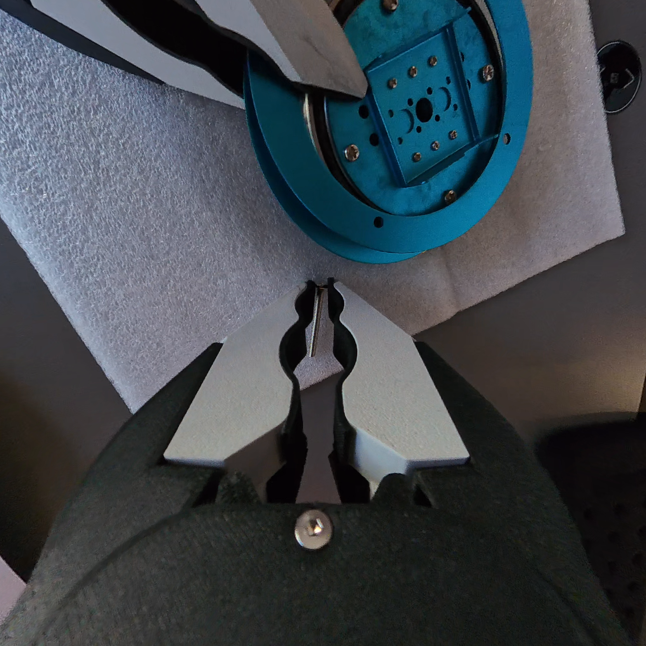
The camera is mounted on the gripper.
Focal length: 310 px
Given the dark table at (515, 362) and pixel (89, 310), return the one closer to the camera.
pixel (89, 310)

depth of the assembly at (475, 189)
approximately 0.135 meters

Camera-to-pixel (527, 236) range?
approximately 0.172 meters

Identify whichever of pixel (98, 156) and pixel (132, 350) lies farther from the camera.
pixel (132, 350)

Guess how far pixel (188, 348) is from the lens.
approximately 0.151 meters

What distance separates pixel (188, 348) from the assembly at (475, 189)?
approximately 0.150 meters

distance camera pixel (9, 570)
approximately 0.149 meters

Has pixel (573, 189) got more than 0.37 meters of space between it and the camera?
nope

